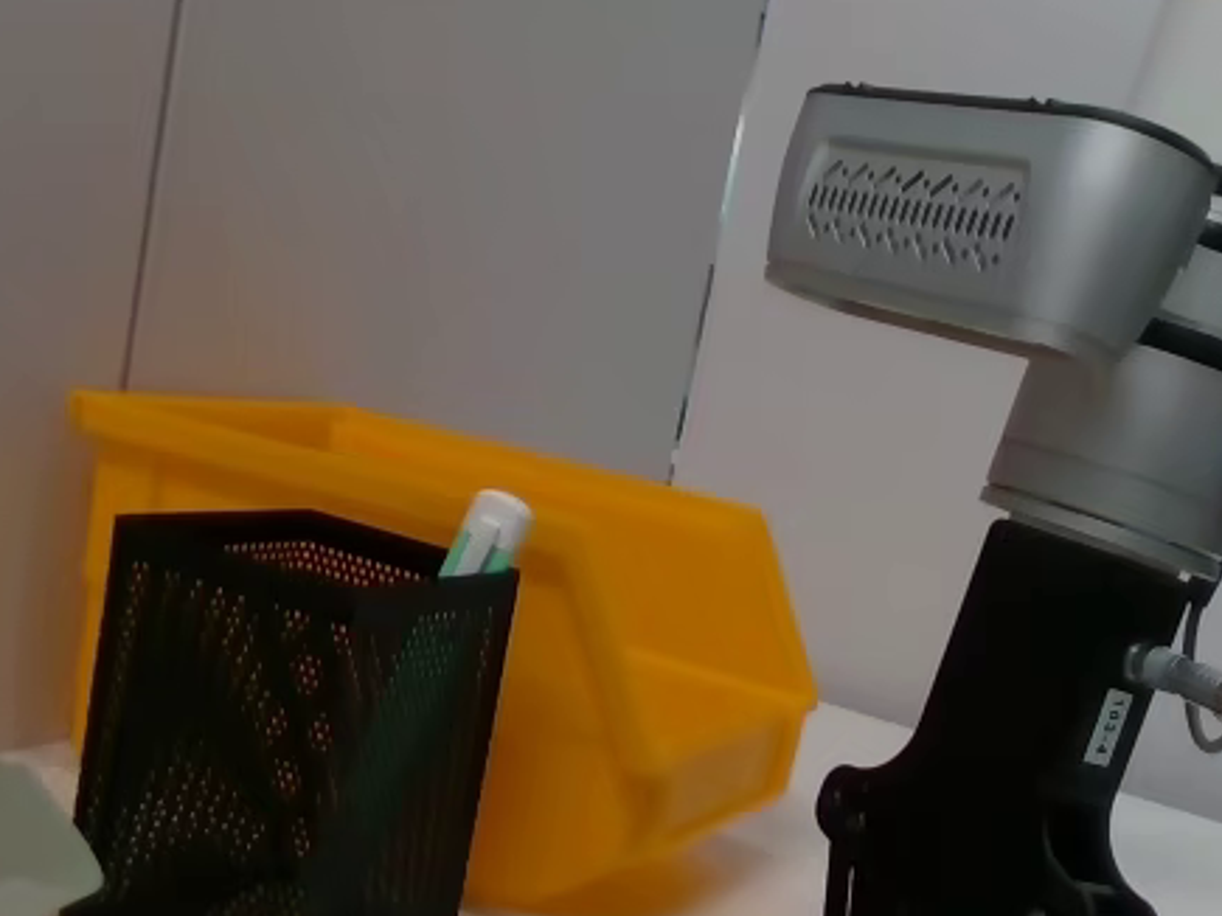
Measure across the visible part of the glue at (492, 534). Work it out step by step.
Actual size ≈ 2.2 cm
Edge pixels: (474, 573), (511, 495)
Size in pixels = sqrt((511 - 474)^2 + (573 - 495)^2) = 86 px
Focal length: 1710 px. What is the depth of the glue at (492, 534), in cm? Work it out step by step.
Depth = focal length * actual size / size in pixels = 1710 * 2.2 / 86 = 43.7 cm
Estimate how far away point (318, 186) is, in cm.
62.9
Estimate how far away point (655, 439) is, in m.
0.918
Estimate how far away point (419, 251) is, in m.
0.690
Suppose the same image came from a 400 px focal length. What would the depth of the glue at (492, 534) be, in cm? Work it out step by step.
Depth = focal length * actual size / size in pixels = 400 * 2.2 / 86 = 10.2 cm
